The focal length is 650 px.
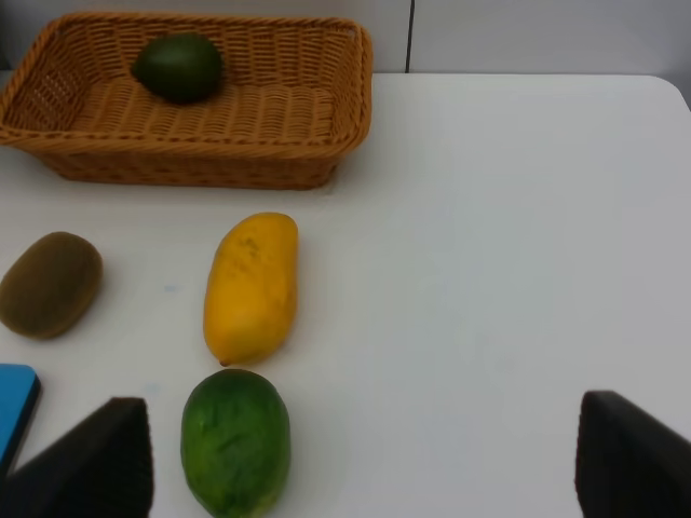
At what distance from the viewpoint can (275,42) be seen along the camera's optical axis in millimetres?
580

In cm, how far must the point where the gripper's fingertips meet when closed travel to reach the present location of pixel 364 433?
28.5

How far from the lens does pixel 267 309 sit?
0.403 m

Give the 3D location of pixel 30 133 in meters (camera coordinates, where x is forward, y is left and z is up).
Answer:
(0.474, 0.225, 0.094)

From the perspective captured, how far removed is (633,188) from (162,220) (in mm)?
377

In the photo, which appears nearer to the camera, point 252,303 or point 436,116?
point 252,303

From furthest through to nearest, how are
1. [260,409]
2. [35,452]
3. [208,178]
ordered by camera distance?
[208,178] → [35,452] → [260,409]

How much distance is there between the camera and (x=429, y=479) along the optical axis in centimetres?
37.8

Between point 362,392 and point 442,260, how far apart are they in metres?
0.125

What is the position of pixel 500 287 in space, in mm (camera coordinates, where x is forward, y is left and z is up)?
(467, -113, -17)

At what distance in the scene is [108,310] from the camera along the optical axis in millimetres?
454

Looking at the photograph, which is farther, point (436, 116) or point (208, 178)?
point (436, 116)

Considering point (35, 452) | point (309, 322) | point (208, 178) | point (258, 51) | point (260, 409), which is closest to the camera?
point (260, 409)

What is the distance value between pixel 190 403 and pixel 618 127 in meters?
0.443

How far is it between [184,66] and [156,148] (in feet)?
0.445

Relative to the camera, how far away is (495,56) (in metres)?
0.611

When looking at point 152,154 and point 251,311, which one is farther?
point 152,154

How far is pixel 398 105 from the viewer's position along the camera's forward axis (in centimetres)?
60.3

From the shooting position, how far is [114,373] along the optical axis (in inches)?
16.61

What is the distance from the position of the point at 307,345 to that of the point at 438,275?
0.111 meters

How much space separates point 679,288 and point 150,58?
17.94 inches

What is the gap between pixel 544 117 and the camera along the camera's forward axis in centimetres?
59.1

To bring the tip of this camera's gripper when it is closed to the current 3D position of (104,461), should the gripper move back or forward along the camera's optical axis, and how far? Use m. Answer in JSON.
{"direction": "back", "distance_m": 0.021}

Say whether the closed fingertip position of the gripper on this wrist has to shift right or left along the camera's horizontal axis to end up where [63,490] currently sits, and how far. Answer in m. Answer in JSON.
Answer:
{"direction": "left", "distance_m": 0.042}

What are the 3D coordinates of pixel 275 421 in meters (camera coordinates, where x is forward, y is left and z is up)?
(0.341, 0.035, -0.083)

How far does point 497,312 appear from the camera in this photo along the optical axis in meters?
0.453

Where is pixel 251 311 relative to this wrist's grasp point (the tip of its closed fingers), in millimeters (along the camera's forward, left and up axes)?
(278, 61, 1)
